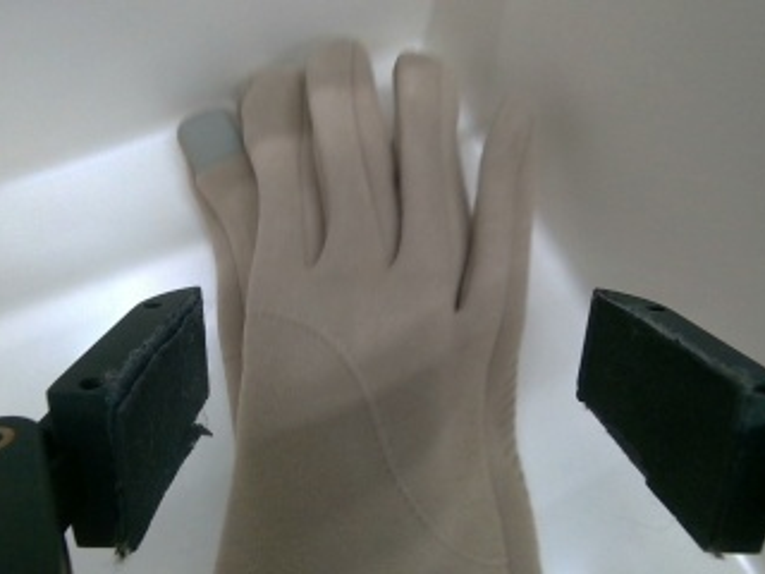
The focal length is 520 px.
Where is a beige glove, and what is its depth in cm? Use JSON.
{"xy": [369, 297], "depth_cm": 17.5}
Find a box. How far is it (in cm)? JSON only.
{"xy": [22, 240], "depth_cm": 18.7}
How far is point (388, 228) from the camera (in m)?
0.187
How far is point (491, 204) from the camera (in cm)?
19.3
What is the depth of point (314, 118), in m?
0.194
